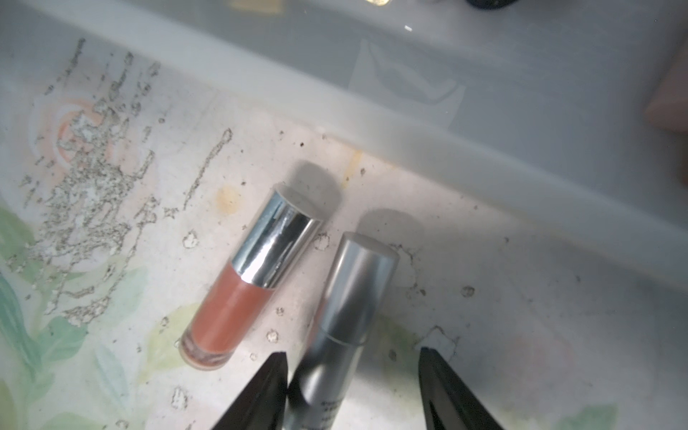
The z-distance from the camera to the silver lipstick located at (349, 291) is 85 mm.
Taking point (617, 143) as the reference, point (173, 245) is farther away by 32 mm.
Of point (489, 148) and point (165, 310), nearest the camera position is point (489, 148).
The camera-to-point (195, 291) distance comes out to 118 mm.
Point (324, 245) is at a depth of 106 mm.
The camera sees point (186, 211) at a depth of 115 mm.
